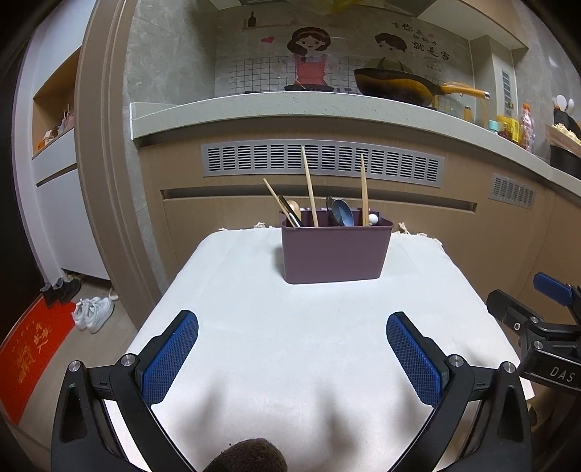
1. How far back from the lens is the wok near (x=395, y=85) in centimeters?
49
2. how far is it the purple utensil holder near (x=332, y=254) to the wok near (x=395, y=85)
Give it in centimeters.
57
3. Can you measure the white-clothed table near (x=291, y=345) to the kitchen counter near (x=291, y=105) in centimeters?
42
